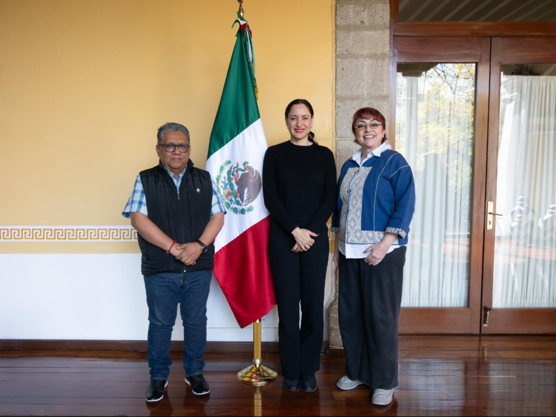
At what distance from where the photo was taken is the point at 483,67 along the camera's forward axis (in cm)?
295

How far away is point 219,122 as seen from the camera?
8.10 feet

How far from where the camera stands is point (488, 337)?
3051mm

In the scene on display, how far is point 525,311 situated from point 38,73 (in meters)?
3.98

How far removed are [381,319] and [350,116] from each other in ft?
4.48

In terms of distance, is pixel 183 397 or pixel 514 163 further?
pixel 514 163

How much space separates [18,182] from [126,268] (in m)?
0.96

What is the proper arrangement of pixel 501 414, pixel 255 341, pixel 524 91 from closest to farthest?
1. pixel 501 414
2. pixel 255 341
3. pixel 524 91

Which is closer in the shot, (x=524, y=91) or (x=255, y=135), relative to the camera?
(x=255, y=135)

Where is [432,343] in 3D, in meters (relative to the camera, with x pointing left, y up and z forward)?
(-1.13, -0.99, 2.93)

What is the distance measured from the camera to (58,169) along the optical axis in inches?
113

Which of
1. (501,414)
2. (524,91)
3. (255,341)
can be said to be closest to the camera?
(501,414)

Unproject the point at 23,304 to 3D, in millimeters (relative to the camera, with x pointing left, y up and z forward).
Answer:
(1826, -689, 2943)

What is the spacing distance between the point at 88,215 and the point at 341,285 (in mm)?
1859

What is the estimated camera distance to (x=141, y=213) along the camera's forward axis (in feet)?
7.04

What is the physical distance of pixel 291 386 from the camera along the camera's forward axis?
89.3 inches

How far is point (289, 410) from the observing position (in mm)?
2083

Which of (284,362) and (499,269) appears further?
(499,269)

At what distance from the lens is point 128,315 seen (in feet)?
9.58

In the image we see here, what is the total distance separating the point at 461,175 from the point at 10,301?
3.44 metres

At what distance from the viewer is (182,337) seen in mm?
2912

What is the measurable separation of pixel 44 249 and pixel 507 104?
3.57 meters

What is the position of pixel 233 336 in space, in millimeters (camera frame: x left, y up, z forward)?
(316, -913, 2894)
